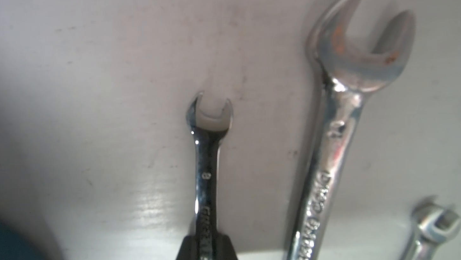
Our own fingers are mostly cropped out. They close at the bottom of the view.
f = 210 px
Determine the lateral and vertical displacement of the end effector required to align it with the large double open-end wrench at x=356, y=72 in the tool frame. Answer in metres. right: 0.050, then up: 0.070
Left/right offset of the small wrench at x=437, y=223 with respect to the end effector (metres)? right: 0.092
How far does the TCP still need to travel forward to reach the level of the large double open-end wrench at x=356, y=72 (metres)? 0.009
